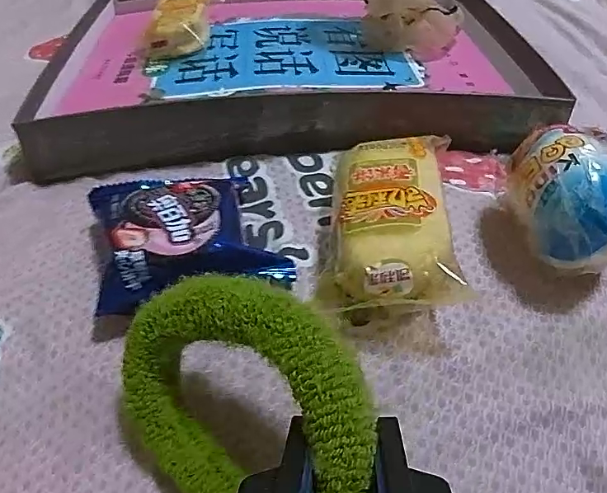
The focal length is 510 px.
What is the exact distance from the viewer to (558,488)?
4.72 inches

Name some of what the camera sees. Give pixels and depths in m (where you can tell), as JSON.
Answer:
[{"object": "green hair tie", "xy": [241, 386]}, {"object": "tray", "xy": [274, 131], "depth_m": 0.247}]

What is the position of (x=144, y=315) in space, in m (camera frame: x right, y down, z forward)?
(-0.042, 0.017, 0.128)

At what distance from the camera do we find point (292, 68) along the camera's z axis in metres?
0.312

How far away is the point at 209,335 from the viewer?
121 millimetres

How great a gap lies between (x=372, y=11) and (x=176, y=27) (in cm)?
13.1

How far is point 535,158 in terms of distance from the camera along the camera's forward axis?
173mm

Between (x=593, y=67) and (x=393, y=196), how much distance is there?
296mm

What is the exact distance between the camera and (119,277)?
0.168 meters

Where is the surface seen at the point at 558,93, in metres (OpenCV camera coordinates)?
(0.147, -0.094, 0.265)

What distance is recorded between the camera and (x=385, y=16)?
0.316 meters

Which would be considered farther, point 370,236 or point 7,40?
point 7,40

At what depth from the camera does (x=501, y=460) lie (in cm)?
12.8

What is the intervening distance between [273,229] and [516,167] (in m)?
0.100

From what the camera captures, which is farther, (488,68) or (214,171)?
(488,68)

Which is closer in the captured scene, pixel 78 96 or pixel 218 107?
pixel 218 107

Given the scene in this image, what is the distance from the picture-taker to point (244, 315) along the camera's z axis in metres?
0.116

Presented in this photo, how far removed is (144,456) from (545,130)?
182 mm
